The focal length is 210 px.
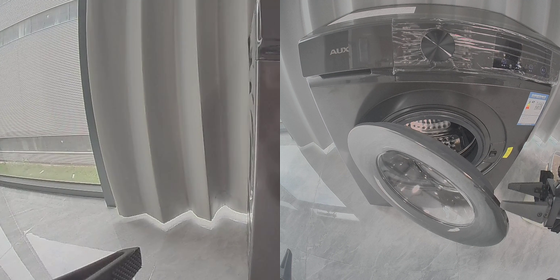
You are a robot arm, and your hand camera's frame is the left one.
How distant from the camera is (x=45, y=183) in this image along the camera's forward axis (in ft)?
5.482

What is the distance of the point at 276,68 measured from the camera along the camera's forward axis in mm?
314

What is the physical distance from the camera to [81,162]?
1.596 meters

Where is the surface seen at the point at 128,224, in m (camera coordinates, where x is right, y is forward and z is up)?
(-0.079, 1.087, -0.432)

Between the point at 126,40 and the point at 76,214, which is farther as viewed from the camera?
the point at 76,214

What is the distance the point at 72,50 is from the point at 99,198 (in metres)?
0.914

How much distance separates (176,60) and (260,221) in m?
0.674

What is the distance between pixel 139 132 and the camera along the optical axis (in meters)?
0.934

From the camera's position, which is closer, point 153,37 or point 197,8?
point 197,8

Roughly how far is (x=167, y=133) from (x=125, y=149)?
229 mm

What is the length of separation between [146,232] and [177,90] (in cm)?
67.6

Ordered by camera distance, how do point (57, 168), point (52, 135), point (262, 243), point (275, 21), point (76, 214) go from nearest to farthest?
point (275, 21)
point (262, 243)
point (76, 214)
point (52, 135)
point (57, 168)

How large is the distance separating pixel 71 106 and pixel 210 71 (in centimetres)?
97.0

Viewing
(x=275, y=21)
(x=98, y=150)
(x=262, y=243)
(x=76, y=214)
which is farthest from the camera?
(x=76, y=214)

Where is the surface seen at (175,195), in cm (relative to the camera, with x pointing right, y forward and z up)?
(15.7, 98.3, -26.5)

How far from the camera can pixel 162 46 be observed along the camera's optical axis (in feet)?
2.674

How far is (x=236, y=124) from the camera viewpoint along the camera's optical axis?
2.592ft

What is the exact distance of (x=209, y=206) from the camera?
0.910 metres

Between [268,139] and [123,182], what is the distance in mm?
810

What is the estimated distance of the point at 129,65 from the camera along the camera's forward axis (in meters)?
0.889

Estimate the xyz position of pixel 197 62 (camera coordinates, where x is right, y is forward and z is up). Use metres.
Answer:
(0.196, 0.732, 0.286)

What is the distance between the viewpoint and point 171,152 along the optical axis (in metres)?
0.926

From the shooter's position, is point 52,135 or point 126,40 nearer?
point 126,40
